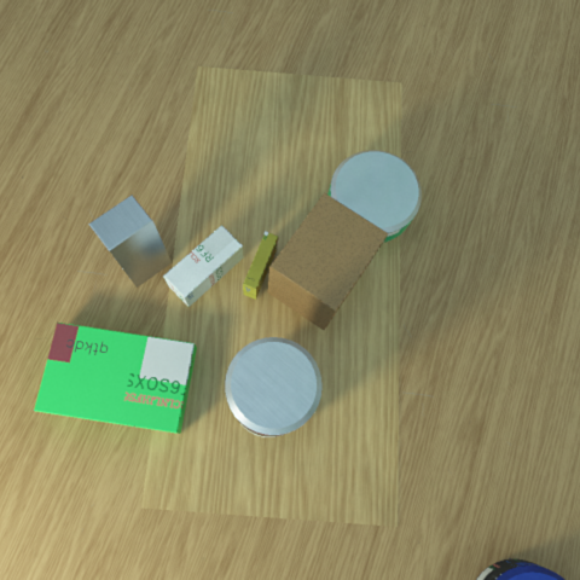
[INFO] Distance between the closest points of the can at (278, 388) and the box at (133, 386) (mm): 39
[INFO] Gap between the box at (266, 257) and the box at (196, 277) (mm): 14
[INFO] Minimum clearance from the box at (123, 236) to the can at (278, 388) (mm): 123
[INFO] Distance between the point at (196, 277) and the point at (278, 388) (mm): 151
